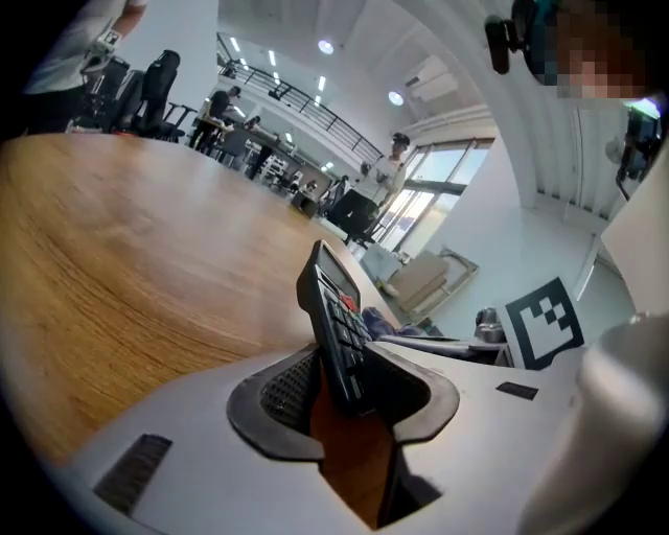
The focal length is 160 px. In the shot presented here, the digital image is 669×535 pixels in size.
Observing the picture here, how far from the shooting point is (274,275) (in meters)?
0.194

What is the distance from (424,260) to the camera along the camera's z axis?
7.920 feet

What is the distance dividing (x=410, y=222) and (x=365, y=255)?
5.298 ft

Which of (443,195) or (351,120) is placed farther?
(351,120)

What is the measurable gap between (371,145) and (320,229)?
6.477 meters

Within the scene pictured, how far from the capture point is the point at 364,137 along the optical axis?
502.1cm

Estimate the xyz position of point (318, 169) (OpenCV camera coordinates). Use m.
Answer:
(-0.859, -3.910, 5.886)

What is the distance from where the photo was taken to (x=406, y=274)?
248.8 centimetres

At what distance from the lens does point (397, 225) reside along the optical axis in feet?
13.335

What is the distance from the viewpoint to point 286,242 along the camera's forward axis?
0.312m

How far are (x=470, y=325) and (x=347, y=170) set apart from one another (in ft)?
20.706

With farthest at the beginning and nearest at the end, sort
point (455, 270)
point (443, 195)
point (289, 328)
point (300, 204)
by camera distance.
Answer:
point (443, 195) → point (455, 270) → point (300, 204) → point (289, 328)

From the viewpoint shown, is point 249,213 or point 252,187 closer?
point 249,213

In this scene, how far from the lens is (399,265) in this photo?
2.532 metres

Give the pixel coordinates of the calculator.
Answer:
(333, 303)

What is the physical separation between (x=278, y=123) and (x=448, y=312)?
7326 millimetres

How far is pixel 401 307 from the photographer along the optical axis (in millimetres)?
2193

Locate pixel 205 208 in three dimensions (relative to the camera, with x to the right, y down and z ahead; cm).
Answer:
(-22.7, -9.6, 21.2)
